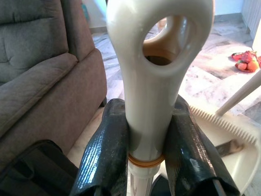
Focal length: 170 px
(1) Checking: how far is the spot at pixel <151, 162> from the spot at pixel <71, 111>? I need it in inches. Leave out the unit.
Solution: 33.9
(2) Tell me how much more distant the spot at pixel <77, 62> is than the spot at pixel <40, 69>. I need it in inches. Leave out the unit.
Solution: 5.8
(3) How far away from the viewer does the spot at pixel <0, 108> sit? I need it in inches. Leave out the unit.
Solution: 23.1
